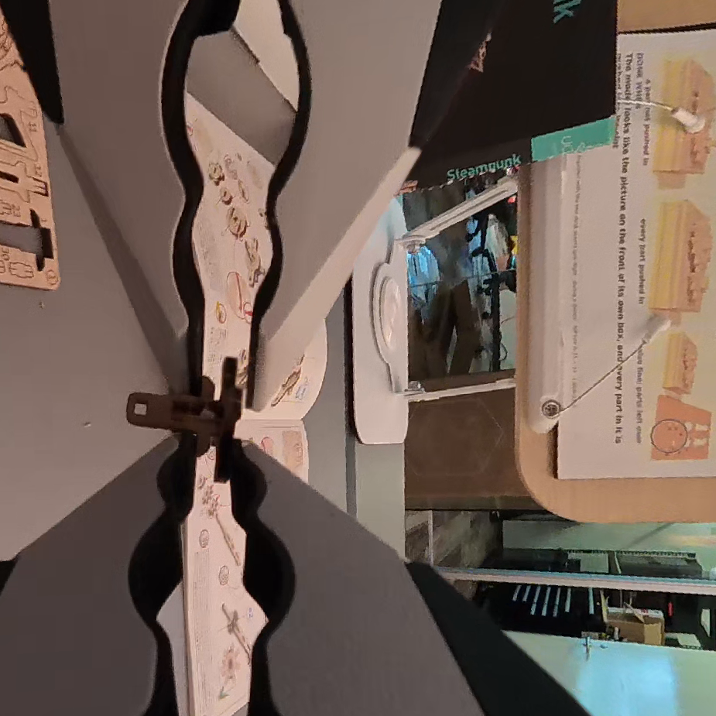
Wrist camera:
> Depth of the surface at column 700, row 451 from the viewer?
18.2 in
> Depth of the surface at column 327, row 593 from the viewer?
3.4 in
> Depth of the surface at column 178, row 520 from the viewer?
4.6 in
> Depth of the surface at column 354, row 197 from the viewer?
4.9 in
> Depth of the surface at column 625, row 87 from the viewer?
19.3 in
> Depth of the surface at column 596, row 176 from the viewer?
18.9 in
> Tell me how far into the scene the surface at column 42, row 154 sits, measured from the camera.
8.3 in
